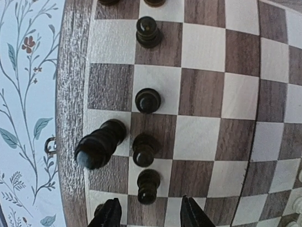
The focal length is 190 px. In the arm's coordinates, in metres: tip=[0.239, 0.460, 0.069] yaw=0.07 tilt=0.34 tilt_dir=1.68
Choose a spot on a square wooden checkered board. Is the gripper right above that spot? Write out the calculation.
Square wooden checkered board: pixel (212, 92)
Spot straight below the gripper: (149, 199)
Error right in the picture ≈ 0.042 m
Error up in the picture ≈ 0.060 m
Picture right, in the arm's axes = (cos(yaw), sin(yaw)) = (cos(0.07), sin(0.07)) = (0.998, 0.070)
Picture up, in the arm's axes = (-sin(yaw), cos(yaw)) = (-0.070, 0.998)
Move = error right × picture right + error up × picture up = 0.042 × (0.998, 0.070) + 0.060 × (-0.070, 0.998) = (0.038, 0.063) m
New position = tip + move = (0.239, 0.460) + (0.038, 0.063) = (0.277, 0.523) m
Distance to move = √(0.038² + 0.063²) = 0.074 m
Lined up (within 0.02 m)? 0.074 ≥ 0.02, so no
